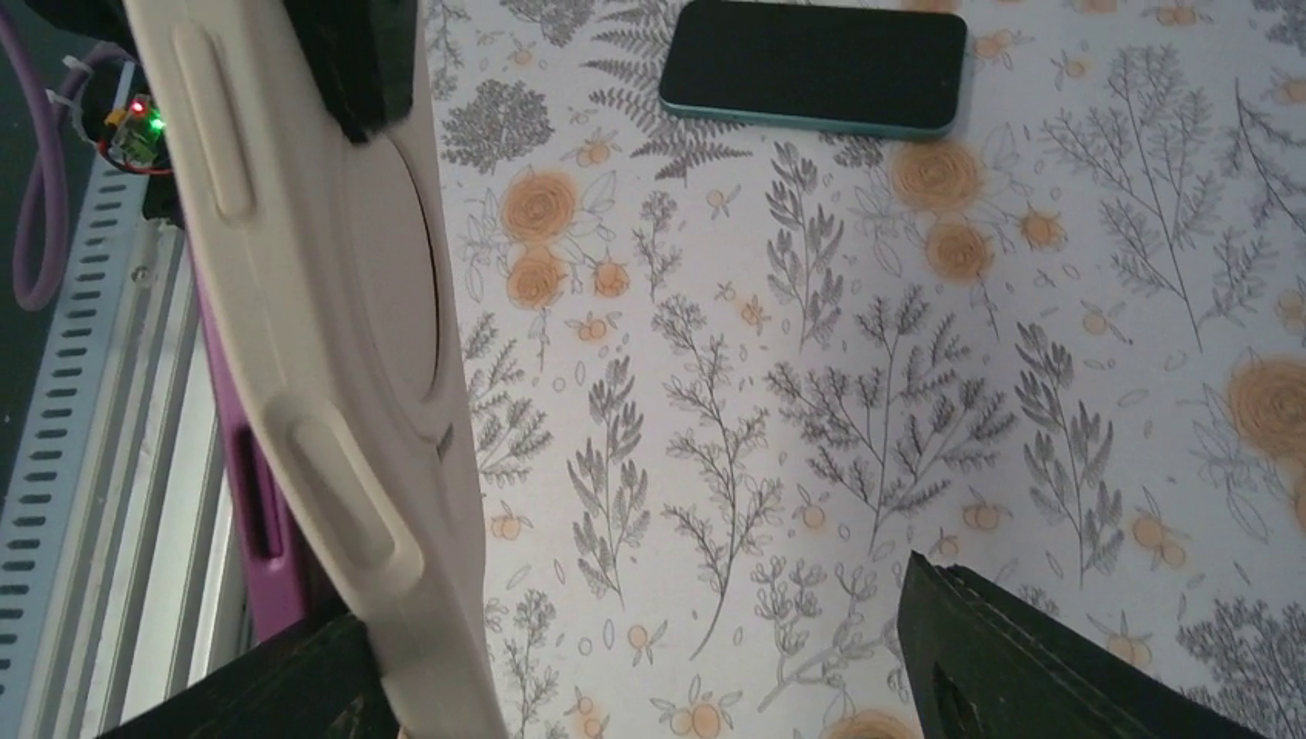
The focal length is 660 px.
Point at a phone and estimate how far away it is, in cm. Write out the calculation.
Location: (841, 70)
Opposite edges: (669, 53), (961, 80)
Size in pixels = √((961 − 669)² + (80 − 53)²) = 293 px
Actual size ≈ 14.6 cm
Depth = focal length × actual size ÷ size in pixels = 660 × 14.6 ÷ 293 = 32.9 cm
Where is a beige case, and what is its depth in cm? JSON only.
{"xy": [314, 219], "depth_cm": 7.2}
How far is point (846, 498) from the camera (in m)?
0.280
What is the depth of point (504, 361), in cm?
32.1
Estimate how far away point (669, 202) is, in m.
0.331
